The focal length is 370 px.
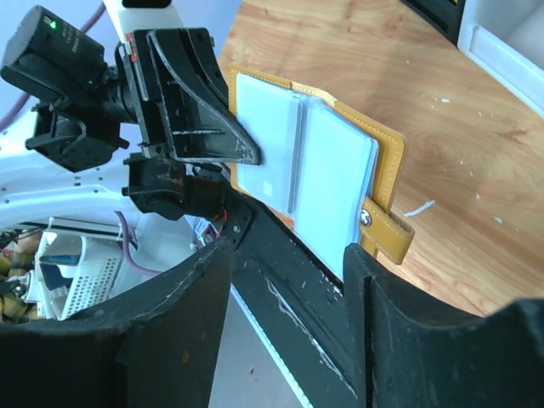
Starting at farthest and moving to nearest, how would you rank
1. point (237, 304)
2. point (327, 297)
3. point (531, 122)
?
point (237, 304), point (327, 297), point (531, 122)

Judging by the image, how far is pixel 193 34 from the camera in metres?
0.289

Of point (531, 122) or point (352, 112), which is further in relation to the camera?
point (531, 122)

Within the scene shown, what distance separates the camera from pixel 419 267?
0.324 metres

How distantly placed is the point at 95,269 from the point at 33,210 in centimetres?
43.0

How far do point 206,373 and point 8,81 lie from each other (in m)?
0.330

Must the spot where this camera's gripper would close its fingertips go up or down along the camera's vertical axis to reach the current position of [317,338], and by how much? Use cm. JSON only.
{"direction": "down", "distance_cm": 13.2}

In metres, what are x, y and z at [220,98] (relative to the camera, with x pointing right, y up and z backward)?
(-0.039, 0.083, -0.288)

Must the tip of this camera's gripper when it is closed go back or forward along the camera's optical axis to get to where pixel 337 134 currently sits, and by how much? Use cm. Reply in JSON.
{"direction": "forward", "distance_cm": 5.2}

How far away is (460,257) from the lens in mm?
296

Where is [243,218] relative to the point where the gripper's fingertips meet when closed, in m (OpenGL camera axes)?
(-0.047, -0.004, -0.397)

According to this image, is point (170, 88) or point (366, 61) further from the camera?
point (366, 61)

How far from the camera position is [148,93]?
11.23 inches

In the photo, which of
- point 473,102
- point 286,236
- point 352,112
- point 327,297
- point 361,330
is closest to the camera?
point 361,330

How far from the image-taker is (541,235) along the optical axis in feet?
0.829

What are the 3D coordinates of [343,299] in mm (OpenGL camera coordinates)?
(78, -103, -387)

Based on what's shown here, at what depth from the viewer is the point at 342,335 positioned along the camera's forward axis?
0.379 metres

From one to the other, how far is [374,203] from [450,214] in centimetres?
16.2

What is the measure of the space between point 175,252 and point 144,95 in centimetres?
46.8

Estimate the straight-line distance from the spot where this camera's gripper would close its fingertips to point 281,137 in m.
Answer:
0.117

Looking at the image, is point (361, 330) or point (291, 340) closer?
point (361, 330)

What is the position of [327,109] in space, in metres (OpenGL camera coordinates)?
(0.033, 0.055, -0.209)

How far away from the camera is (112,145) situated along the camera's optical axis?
1.276 ft

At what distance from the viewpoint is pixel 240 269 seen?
53.4cm

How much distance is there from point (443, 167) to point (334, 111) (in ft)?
0.555

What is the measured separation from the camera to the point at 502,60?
25.9cm

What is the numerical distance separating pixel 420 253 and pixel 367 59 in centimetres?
23.6
